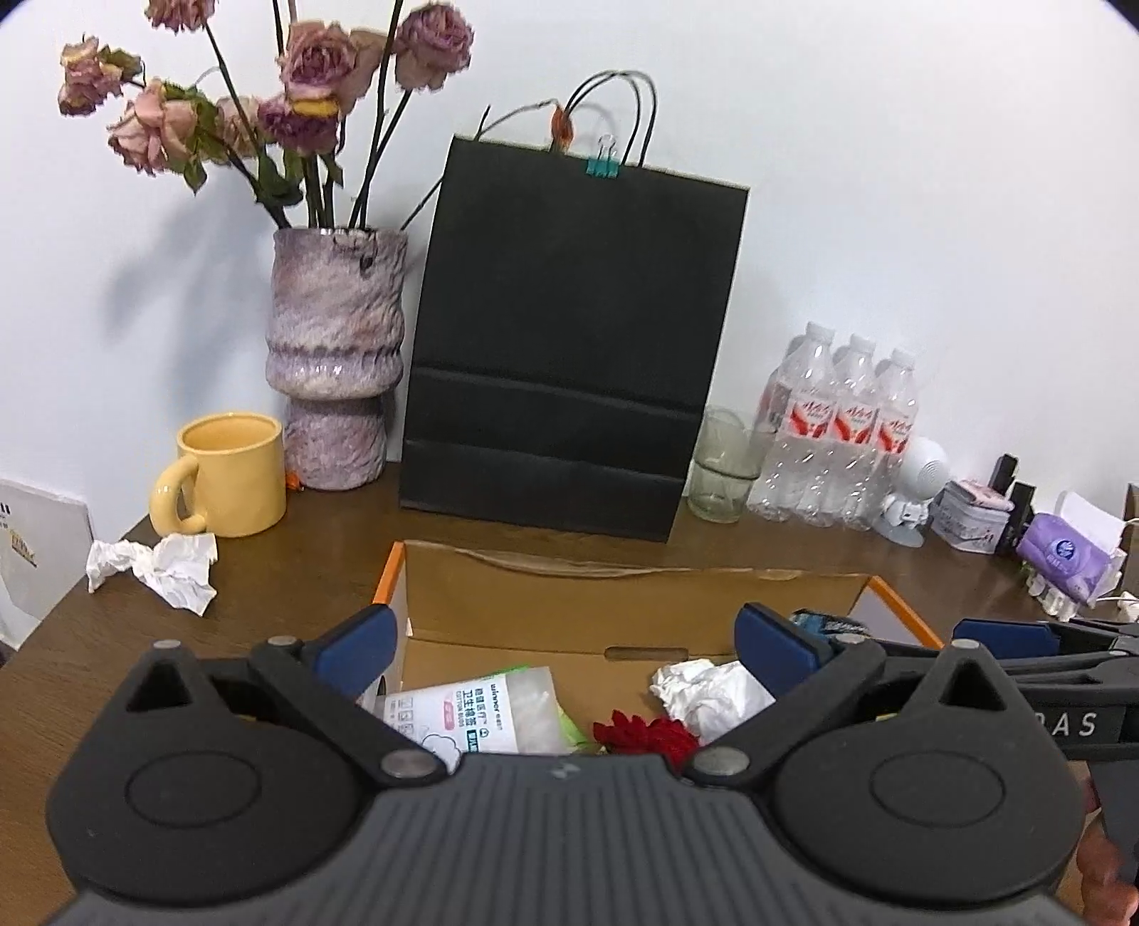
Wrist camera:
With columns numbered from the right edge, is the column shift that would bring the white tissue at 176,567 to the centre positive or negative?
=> negative
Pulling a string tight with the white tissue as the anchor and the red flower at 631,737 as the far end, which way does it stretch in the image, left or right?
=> right
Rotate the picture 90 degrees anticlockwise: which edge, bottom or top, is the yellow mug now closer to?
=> bottom
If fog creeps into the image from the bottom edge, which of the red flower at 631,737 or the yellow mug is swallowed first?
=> the red flower
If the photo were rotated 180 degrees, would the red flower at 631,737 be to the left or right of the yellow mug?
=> left
